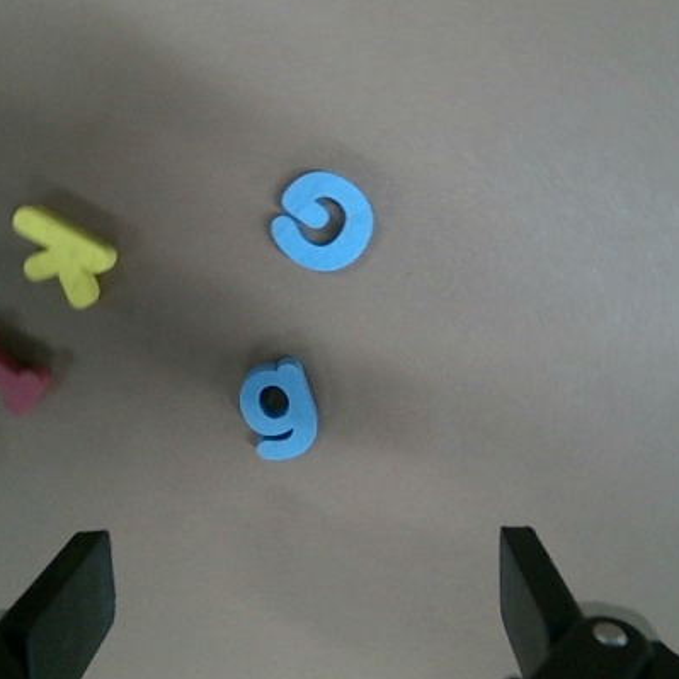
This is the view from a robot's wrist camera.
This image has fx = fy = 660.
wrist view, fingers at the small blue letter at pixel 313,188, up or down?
up
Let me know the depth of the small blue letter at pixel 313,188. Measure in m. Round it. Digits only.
0.21
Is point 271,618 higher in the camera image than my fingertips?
no
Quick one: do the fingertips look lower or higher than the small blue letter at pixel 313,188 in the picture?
lower
